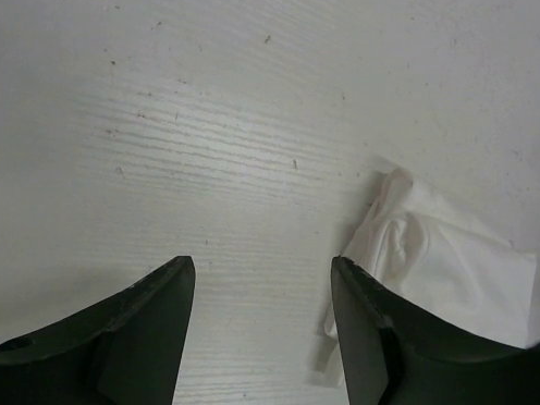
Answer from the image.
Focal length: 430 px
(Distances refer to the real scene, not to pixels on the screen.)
spatial distance the point at (351, 86) to the point at (517, 41): 17 cm
Euclidean the point at (244, 271)–the point at (505, 302): 19 cm
the point at (505, 302) distance to camera: 28 cm
Euclidean distance the point at (208, 112) to the point at (381, 260): 12 cm
